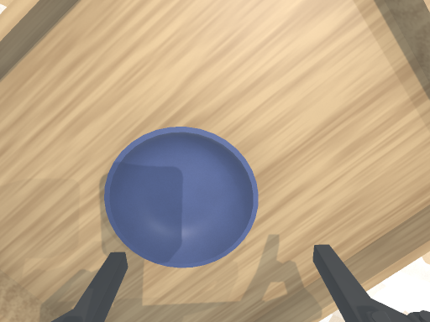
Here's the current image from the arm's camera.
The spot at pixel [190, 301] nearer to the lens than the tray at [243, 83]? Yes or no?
No.

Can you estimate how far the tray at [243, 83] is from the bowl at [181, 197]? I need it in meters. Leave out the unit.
0.082

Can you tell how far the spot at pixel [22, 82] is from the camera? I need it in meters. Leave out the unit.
0.152

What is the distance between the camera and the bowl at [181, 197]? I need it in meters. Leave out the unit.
0.171

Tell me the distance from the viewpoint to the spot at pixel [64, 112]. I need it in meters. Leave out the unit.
0.157

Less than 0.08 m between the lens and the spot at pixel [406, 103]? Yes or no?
No.

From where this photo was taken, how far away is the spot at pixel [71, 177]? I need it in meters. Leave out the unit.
0.168

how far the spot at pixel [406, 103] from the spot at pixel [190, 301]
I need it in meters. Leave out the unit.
0.203

